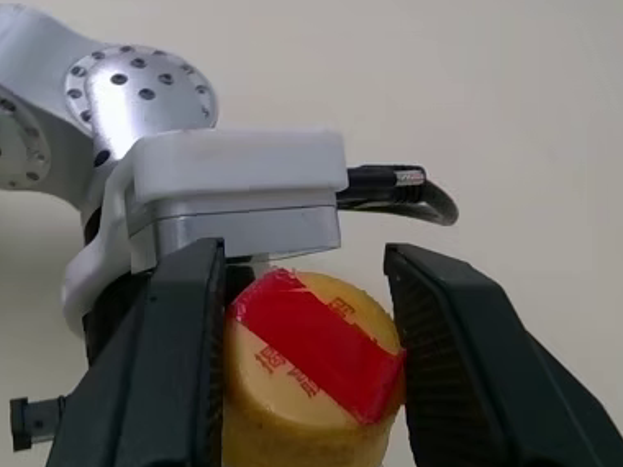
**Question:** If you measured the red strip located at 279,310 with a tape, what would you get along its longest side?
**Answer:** 0.023 metres

